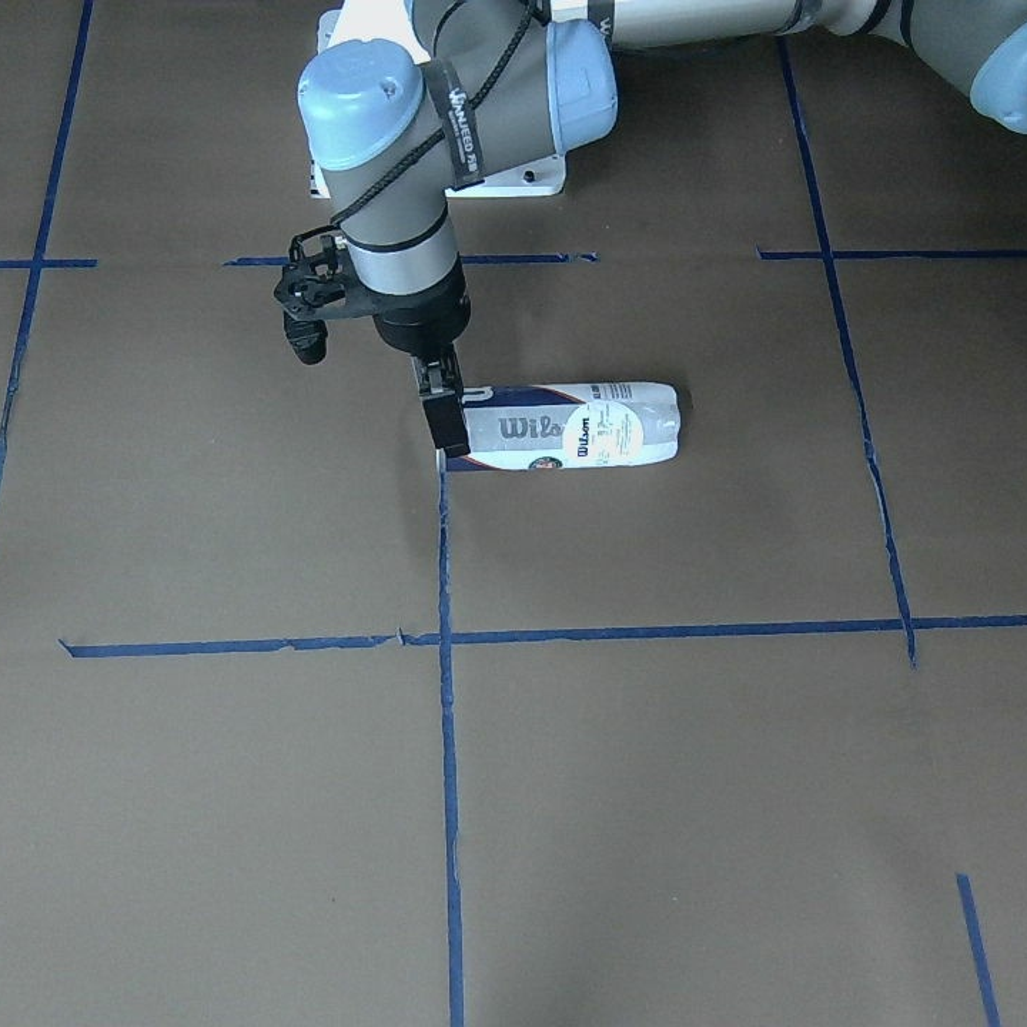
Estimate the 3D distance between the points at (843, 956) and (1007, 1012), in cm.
12.2
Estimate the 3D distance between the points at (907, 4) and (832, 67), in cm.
39.9
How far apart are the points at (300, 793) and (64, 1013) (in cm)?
21.8
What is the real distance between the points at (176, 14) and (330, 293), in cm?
63.0
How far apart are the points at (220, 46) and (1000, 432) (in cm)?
92.3
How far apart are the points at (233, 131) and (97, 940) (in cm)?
79.7
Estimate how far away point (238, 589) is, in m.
0.84
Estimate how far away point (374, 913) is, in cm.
74.7
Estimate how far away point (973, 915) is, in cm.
75.8
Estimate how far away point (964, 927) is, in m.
0.75
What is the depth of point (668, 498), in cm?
89.4
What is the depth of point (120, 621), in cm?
82.6
